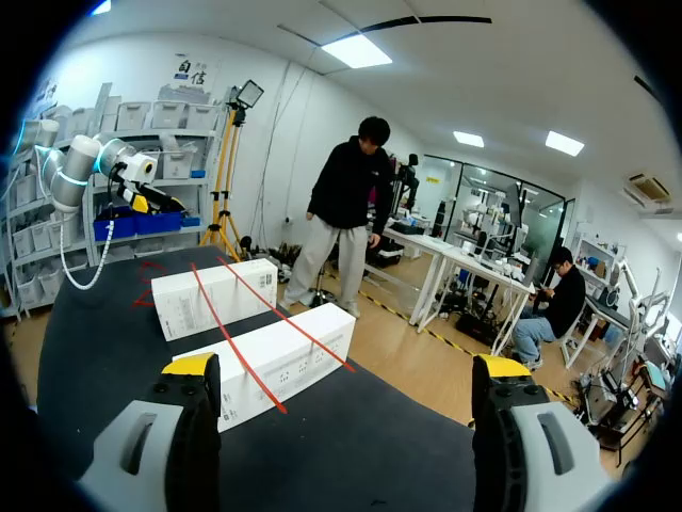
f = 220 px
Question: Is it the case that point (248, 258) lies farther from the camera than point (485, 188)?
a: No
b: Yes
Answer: a: No

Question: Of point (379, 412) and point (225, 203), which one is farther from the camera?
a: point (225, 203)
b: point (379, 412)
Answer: a: point (225, 203)

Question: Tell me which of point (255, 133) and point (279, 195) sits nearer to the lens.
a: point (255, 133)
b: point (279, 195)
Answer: a: point (255, 133)

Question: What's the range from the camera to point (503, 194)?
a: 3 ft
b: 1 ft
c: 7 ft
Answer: c: 7 ft

